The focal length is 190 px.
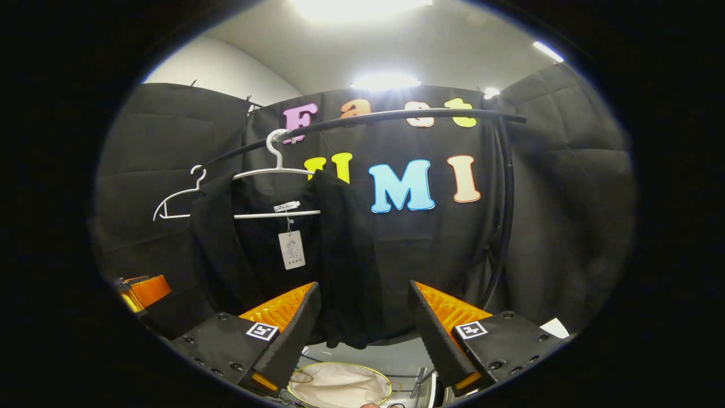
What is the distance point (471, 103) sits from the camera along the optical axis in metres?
0.923

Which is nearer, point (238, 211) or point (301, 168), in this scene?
point (238, 211)

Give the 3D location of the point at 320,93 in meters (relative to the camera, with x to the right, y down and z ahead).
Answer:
(-0.323, -0.964, 1.057)

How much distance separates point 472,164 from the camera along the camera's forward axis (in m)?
0.907

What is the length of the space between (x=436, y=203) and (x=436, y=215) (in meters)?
0.070

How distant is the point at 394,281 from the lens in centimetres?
95.4

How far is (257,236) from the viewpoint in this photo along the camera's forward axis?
302 millimetres

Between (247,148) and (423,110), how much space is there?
372mm

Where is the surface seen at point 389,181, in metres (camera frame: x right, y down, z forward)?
(0.136, -0.169, 0.977)

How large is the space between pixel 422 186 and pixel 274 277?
0.859 metres

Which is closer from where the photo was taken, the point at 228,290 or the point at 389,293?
the point at 228,290

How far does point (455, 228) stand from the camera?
0.917 m

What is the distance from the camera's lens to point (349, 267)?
35.6cm

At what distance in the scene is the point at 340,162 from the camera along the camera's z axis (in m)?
1.025

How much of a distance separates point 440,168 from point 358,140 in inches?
20.24

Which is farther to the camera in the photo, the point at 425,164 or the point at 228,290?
the point at 425,164

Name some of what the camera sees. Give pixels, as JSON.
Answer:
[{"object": "laundry hamper", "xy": [340, 385]}]

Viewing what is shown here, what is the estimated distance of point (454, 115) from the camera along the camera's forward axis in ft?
0.733
